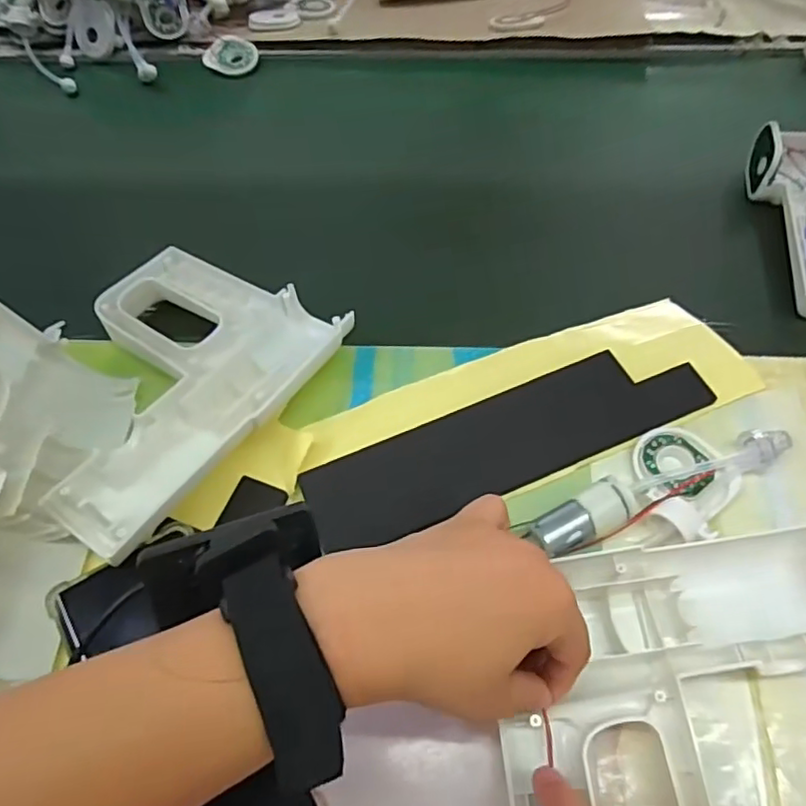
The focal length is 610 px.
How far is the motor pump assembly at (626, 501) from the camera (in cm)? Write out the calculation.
Edge pixels: (527, 540), (782, 430)
True span ≈ 15.8 cm
Span in the image = √((782 - 527)² + (540 - 430)²) = 278 px
Distance from the camera = focal length · true span / span in the image = 610 · 15.8 / 278 = 34.7 cm
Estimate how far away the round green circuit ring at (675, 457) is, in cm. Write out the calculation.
Edge pixels: (636, 457), (712, 458)
True span ≈ 4.5 cm
Span in the image = √((712 - 636)² + (458 - 457)²) = 76 px
Distance from the camera = focal length · true span / span in the image = 610 · 4.5 / 76 = 36.1 cm
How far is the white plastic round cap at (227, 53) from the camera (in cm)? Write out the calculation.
Edge pixels: (201, 57), (260, 57)
True span ≈ 6.3 cm
Span in the image = 260 - 201 = 59 px
Distance from the camera = focal length · true span / span in the image = 610 · 6.3 / 59 = 65.1 cm
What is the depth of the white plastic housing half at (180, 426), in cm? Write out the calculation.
Edge pixels: (48, 512), (291, 284)
True span ≈ 21.3 cm
Span in the image = √((291 - 48)² + (512 - 284)²) = 333 px
Distance from the camera = focal length · true span / span in the image = 610 · 21.3 / 333 = 39.0 cm
